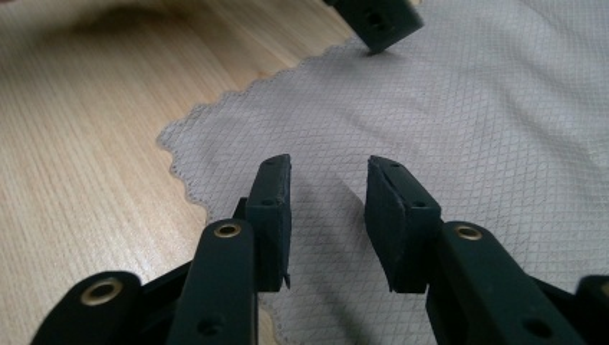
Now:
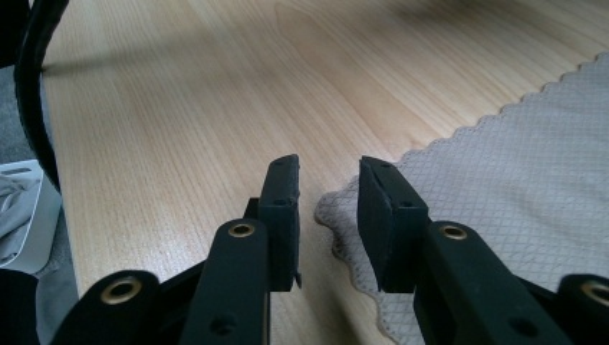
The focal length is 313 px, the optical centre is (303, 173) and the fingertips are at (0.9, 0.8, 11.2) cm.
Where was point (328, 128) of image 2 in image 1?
[181, 67]
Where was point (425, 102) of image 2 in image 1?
[278, 39]
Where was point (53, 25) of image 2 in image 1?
out of view
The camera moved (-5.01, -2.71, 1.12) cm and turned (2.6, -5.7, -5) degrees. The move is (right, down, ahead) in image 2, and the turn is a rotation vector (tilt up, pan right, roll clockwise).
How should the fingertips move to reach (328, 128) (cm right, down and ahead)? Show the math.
In image 1: (181, 67)
Lens distortion: small
Corrected for the turn = (181, 67) rotated by (-2.6, 5.7, 5) degrees = (226, 77)
Shift in x = 226 - 328 = -102 px
Pixels from centre = 226 - 303 = -77 px
Depth = (focal length * move right - pixels from centre * move ahead) / shift = (313 * (-5.01) - (-77) * 1.12) / (-102) = (-1568.13 - (-86.24)) / (-102) = -1481.89 / (-102) = 14.5 cm
Right of the camera = (x - centre x) * depth / focal length = (328 - 303) * 14.5 / 313 = 1.2 cm
Down from the camera = (y - centre y) * depth / focal length = (128 - 173) * 14.5 / 313 = -2.1 cm
Offset = (right, down, depth) - fingertips = (1.2, -2.1, 14.5) - (0.9, 0.8, 11.2) = (0.3, -2.9, 3.3) cm
Between the fingers? no
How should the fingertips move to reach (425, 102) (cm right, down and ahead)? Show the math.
In image 1: (278, 39)
Lens distortion: small
Corrected for the turn = (278, 39) rotated by (-2.6, 5.7, 5) degrees = (320, 55)
Shift in x = 320 - 425 = -105 px
Pixels from centre = 320 - 303 = 17 px
Depth = (focal length * move right - pixels from centre * move ahead) / shift = (313 * (-5.01) - 17 * 1.12) / (-105) = (-1568.13 - 19.04) / (-105) = -1587.17 / (-105) = 15.1 cm
Right of the camera = (x - centre x) * depth / focal length = (425 - 303) * 15.1 / 313 = 5.9 cm
Down from the camera = (y - centre y) * depth / focal length = (102 - 173) * 15.1 / 313 = -3.4 cm
Offset = (right, down, depth) - fingertips = (5.9, -3.4, 15.1) - (0.9, 0.8, 11.2) = (5.0, -4.2, 3.9) cm
Between the fingers? no
